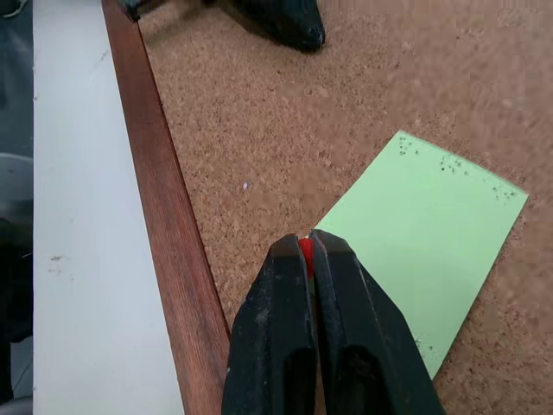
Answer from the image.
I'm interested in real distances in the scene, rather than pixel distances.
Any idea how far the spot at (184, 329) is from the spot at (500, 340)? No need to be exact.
The segment joining the spot at (184, 329) and the spot at (500, 340) has a length of 9 cm.
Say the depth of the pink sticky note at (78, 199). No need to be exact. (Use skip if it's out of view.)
skip
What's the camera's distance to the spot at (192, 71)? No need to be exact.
The estimated depth of the spot at (192, 71) from the camera is 17 cm.
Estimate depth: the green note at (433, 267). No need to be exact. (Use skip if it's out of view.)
In this image, the depth of the green note at (433, 267) is roughly 11 cm.
